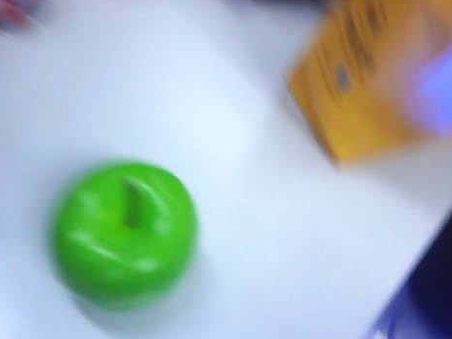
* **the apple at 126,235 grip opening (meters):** 0.08
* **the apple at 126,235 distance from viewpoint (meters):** 0.21
